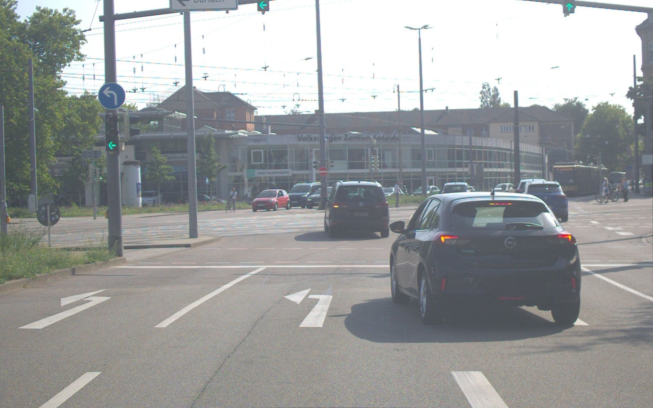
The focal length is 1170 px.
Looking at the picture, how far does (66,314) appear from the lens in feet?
45.3

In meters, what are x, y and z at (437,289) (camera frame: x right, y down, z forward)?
(1.17, 0.89, 12.25)

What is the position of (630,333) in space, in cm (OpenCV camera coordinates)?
(313, 132, 1202)

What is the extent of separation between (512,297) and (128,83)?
1593cm

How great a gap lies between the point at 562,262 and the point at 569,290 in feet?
0.96

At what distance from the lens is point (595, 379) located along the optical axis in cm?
930

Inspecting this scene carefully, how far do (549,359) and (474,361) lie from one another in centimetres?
69

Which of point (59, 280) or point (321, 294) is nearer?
point (321, 294)

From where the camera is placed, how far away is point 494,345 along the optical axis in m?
11.1

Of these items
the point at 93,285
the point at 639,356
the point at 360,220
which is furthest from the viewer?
the point at 360,220

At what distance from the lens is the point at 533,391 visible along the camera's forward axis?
345 inches

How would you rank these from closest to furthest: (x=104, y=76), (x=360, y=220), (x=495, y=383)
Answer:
(x=495, y=383) < (x=104, y=76) < (x=360, y=220)

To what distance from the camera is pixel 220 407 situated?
7.99 metres

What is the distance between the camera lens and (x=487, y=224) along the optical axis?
1169cm

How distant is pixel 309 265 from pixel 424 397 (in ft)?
47.4

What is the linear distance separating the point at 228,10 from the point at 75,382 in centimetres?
1772

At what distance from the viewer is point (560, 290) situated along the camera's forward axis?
11.4 meters

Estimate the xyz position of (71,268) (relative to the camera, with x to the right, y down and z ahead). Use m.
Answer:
(-4.36, 1.11, 19.96)

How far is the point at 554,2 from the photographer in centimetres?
2648

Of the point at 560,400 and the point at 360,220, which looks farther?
the point at 360,220

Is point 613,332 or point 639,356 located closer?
point 639,356

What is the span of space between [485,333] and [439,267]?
103 cm

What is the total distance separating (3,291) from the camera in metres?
16.2
